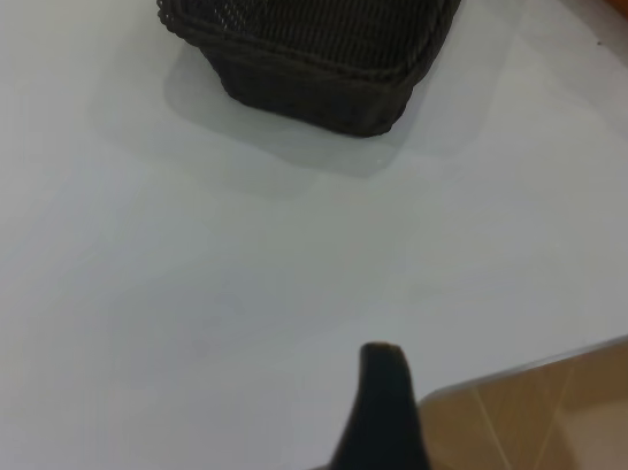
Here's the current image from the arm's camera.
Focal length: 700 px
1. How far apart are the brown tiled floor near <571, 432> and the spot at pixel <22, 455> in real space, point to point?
108.2 cm
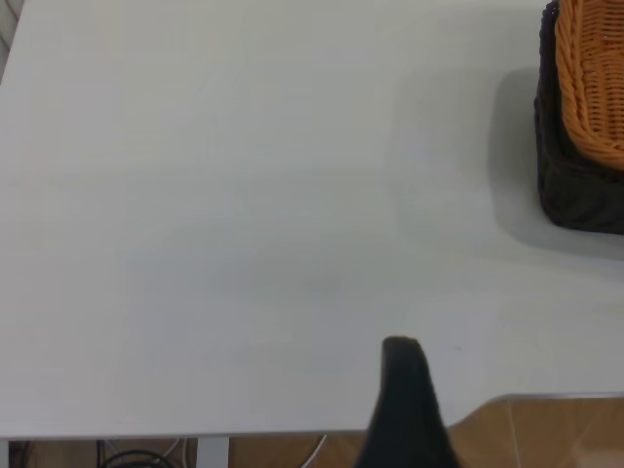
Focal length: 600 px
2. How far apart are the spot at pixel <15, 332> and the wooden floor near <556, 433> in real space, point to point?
112.3 cm
